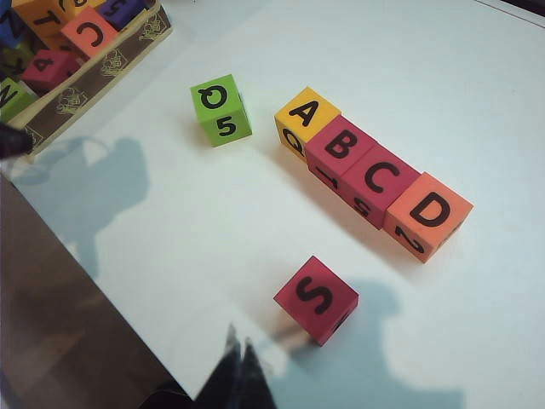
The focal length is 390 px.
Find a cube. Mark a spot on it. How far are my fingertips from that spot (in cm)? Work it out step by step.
Where the fingertips would meet: at (241, 354), depth ~ 9.6 cm
Cube: at (222, 118), depth ~ 42.0 cm
Ahead = object depth - fingertip depth = 42.0 - 9.6 = 32.4 cm
Right of the fingertips ~ -5.0 cm
Down from the fingertips ~ -12.9 cm
Distance = sqrt(ahead**2 + right**2 + down**2) = sqrt(32.4**2 + (-5.0)**2 + (-12.9)**2) = 35.2 cm
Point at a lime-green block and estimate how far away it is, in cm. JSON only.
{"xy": [15, 98], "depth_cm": 47.6}
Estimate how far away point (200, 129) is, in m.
0.47
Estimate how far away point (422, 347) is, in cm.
33.6
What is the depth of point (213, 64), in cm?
51.4
